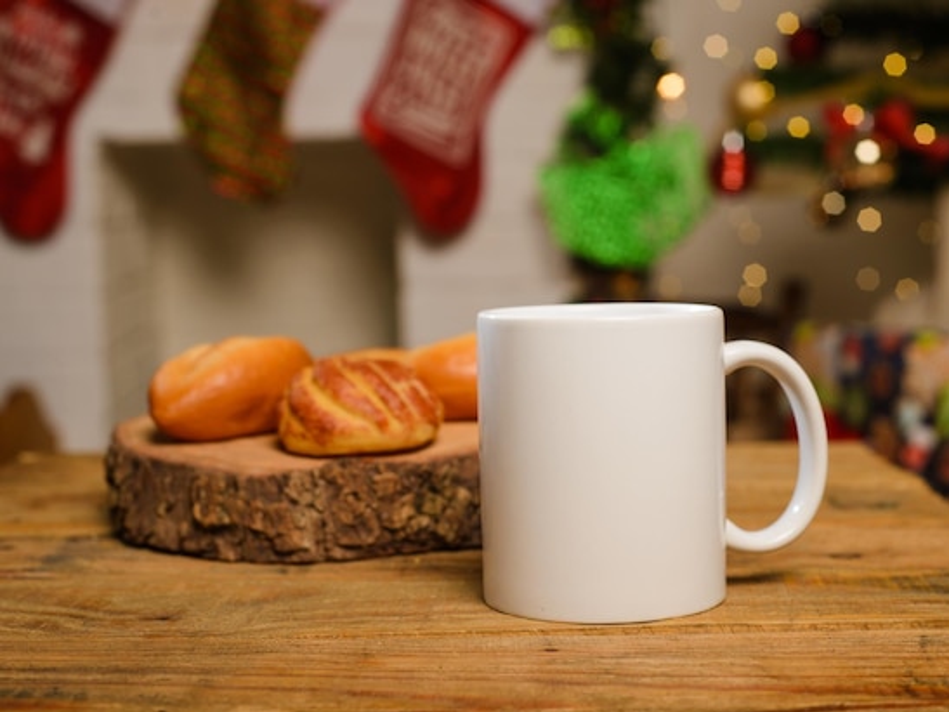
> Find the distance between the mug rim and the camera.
Somewhere near 685 millimetres.
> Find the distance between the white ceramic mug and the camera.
Looks like 625 millimetres.
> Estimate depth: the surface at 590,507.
627 millimetres from the camera.
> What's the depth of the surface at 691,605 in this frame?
636 millimetres or so.
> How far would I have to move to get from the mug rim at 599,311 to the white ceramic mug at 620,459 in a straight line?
About 78 millimetres, straight-line.
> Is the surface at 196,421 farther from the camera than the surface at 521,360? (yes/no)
yes
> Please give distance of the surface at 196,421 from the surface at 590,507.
About 207 millimetres apart.
